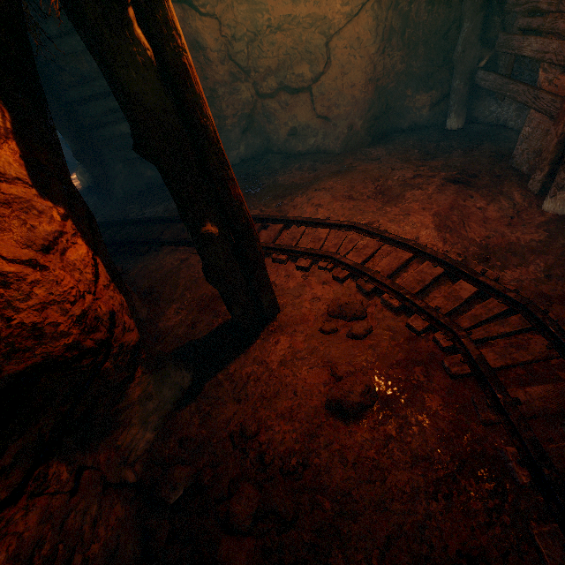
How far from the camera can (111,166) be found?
6.88 meters

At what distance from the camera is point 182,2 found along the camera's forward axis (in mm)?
4961

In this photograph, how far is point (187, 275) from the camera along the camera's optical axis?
4289 millimetres

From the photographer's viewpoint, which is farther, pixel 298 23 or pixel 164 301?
pixel 298 23

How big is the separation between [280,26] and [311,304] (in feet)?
17.4

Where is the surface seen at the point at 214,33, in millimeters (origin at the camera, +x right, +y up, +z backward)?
(-1249, 4594, -5223)

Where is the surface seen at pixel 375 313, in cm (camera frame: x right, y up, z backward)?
(105, -35, -320)

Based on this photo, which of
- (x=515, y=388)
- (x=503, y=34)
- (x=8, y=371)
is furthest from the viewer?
(x=503, y=34)

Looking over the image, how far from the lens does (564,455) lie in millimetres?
1909

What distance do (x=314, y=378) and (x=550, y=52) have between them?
5.13 metres

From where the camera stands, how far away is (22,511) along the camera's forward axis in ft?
4.64

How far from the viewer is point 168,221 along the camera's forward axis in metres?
5.63

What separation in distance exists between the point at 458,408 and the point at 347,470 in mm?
1063

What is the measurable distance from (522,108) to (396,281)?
472 centimetres

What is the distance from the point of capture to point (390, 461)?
2102mm

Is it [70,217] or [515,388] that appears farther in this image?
[515,388]

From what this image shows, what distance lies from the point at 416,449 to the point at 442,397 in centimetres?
51

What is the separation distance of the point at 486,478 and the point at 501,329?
1289 millimetres

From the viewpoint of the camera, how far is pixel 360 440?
2.23 meters

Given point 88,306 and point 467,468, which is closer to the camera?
point 88,306

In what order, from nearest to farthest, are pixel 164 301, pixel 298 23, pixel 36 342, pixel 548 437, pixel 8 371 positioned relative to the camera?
pixel 8 371 → pixel 36 342 → pixel 548 437 → pixel 164 301 → pixel 298 23

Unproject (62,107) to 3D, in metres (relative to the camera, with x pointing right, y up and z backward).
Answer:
(-4.65, 3.70, -5.96)

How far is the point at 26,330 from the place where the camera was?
1.25m
